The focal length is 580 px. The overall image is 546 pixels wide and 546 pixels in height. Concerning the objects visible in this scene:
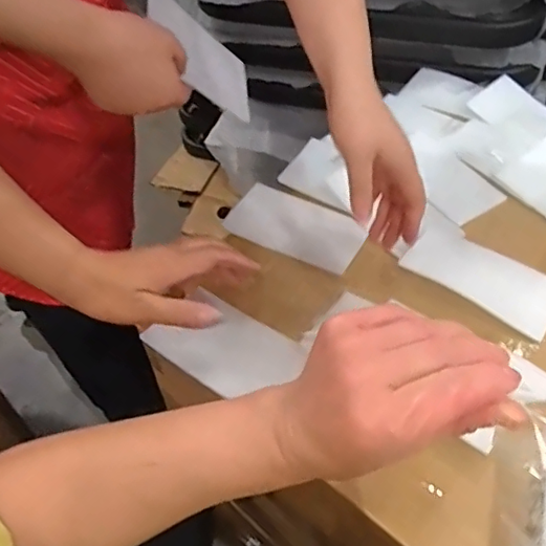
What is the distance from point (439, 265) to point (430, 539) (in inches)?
9.92

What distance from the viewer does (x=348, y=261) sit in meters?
0.602

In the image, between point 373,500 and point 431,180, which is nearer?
point 373,500

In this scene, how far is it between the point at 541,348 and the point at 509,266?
0.096 meters

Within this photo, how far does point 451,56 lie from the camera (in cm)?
90.0

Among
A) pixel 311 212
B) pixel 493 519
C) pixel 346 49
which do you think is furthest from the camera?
pixel 311 212

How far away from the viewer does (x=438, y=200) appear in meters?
0.634

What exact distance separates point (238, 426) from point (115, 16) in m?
0.310

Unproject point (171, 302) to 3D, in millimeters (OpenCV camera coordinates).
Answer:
(-77, 22, 455)

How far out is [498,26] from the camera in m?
0.843

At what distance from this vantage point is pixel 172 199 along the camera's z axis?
4.576ft

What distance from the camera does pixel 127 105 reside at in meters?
0.477

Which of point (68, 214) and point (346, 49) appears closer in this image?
point (346, 49)

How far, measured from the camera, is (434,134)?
2.348ft

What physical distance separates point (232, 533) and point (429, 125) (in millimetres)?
684

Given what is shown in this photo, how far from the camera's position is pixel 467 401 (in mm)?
250

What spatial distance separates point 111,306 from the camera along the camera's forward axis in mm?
443

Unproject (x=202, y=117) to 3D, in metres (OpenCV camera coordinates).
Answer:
(-0.163, -0.363, 1.355)

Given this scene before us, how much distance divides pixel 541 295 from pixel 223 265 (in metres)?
0.302

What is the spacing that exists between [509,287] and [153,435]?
1.251 feet

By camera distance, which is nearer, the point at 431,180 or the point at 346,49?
the point at 346,49

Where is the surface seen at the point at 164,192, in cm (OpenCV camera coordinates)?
(-26.1, -19.5, 141.2)

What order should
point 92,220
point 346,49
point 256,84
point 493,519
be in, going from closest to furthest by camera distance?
1. point 493,519
2. point 346,49
3. point 92,220
4. point 256,84
